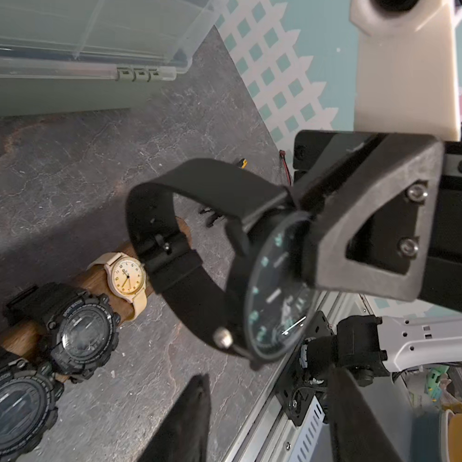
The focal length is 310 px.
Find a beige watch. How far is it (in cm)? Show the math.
Pixel: (125, 274)
Edges: (106, 253), (143, 309)
Apparent span = sqrt((143 - 106)**2 + (309 - 253)**2) = 67 px
True span ~ 5.7 cm
Depth = focal length * true span / apparent span = 310 * 5.7 / 67 = 26.4 cm
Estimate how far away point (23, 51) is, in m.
0.241
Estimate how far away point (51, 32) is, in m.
0.244
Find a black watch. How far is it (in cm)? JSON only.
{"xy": [1, 394], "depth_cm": 17.6}
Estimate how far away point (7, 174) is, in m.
0.305
